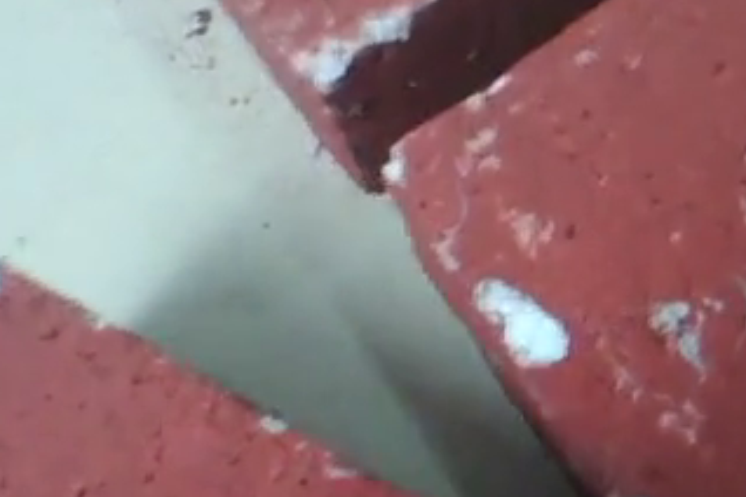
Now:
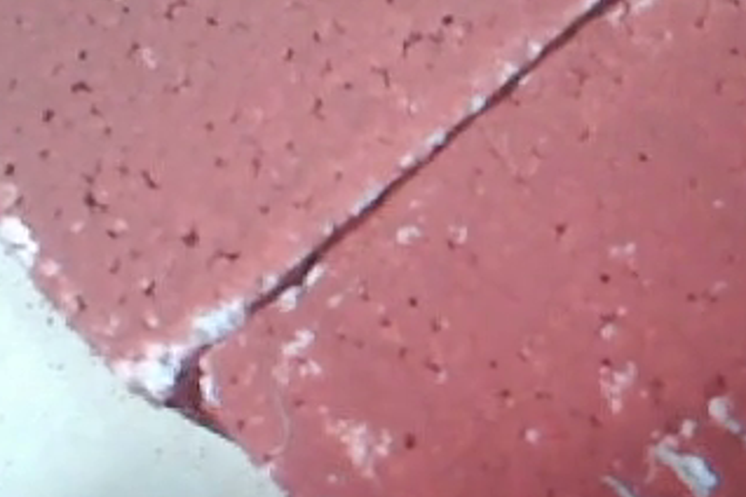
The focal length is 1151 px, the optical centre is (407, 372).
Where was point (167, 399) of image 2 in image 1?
[334, 92]
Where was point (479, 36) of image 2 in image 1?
out of view
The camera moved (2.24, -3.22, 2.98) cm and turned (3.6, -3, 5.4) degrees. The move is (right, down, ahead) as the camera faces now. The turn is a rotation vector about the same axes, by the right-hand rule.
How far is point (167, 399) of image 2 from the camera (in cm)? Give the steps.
In image 1: (334, 92)
Lens distortion: small
With the camera's turn undone = (334, 92) rotated by (-3.6, 3, -5.4) degrees = (373, 173)
Parallax in y = 173 - 399 = -226 px
Pixels from centre = 173 - 372 = -199 px
Depth = (focal length * move down - pixels from centre * move ahead) / parallax = (1151 * (-3.22) - (-199) * 2.98) / (-226) = (-3706.22 - (-593.02)) / (-226) = -3113.2 / (-226) = 13.8 cm
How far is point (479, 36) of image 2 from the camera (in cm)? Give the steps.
In image 1: out of view, so can't triangulate
Depth by eye: about 14.2 cm
